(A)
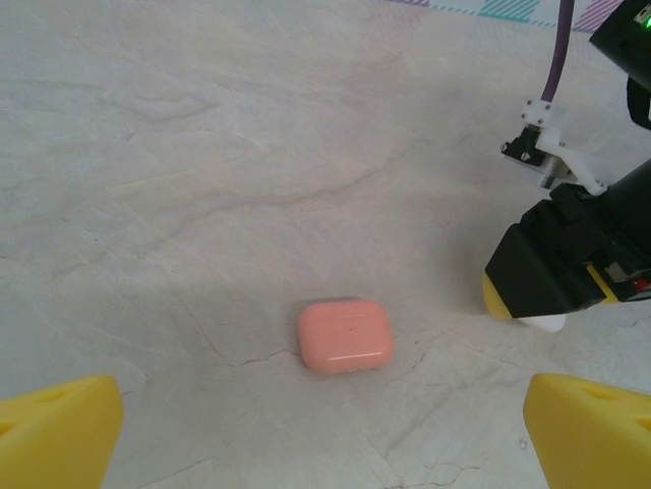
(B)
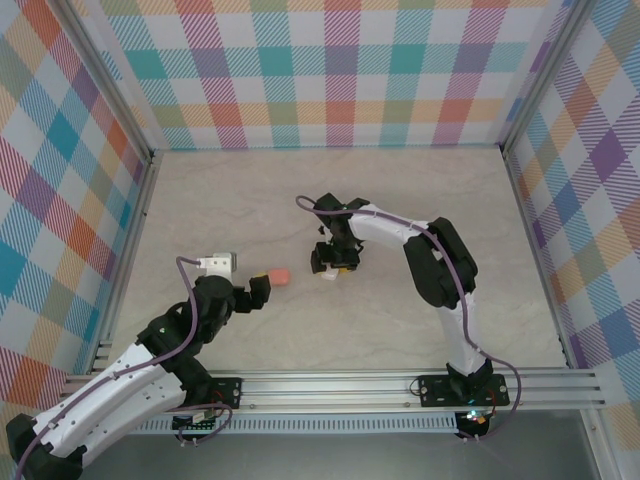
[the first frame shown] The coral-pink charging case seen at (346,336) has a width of 5.9 centimetres.
